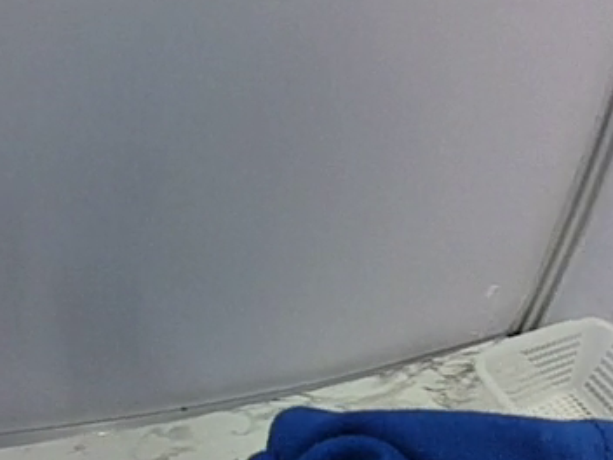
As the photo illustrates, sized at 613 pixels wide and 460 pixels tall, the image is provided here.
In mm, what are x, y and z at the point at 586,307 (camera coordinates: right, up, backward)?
(413, -118, -800)

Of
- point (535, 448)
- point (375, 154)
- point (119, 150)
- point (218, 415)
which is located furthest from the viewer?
point (218, 415)

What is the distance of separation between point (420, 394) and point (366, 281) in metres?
0.18

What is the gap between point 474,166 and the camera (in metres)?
0.65

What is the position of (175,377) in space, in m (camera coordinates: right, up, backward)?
(-0.144, -0.164, -0.627)

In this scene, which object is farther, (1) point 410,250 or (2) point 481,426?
(1) point 410,250

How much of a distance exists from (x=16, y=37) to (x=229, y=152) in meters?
0.21

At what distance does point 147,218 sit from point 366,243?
24.6cm

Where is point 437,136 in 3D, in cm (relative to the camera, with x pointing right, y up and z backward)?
(13.9, 9.7, -60.3)

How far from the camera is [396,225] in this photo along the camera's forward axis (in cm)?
64.6

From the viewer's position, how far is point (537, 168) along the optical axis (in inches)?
27.73

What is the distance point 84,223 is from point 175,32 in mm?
182

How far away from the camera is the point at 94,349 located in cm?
55.9

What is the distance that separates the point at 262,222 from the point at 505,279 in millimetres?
410

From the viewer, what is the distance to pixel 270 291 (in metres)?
0.62

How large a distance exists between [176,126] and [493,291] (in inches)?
20.66

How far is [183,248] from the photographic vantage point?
1.776ft

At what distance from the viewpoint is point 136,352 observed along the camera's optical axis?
584mm

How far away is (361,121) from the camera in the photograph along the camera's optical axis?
55.1 centimetres

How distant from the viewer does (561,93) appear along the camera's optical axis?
654 mm

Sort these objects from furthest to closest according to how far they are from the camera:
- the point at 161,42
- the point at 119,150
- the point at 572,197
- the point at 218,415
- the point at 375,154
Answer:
the point at 572,197
the point at 218,415
the point at 375,154
the point at 119,150
the point at 161,42

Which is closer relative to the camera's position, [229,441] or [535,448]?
[535,448]

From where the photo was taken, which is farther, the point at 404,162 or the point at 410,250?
the point at 410,250
